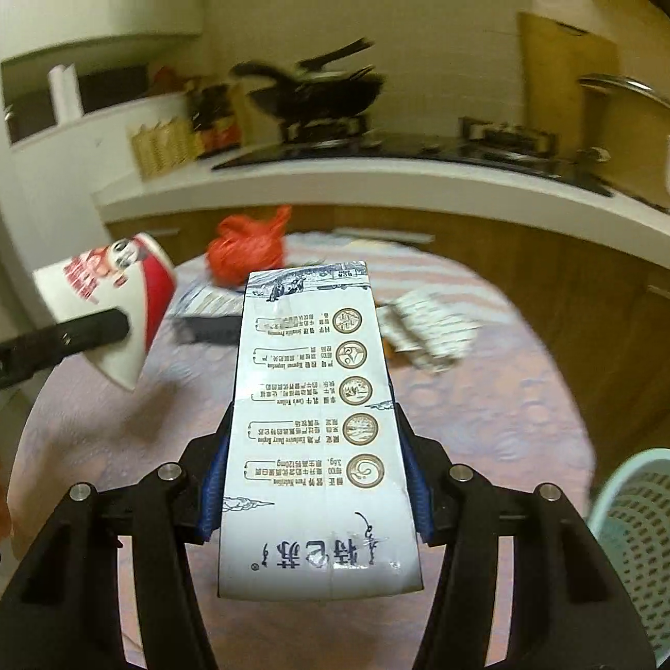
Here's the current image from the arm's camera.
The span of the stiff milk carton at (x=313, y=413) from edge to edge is 52 millimetres.
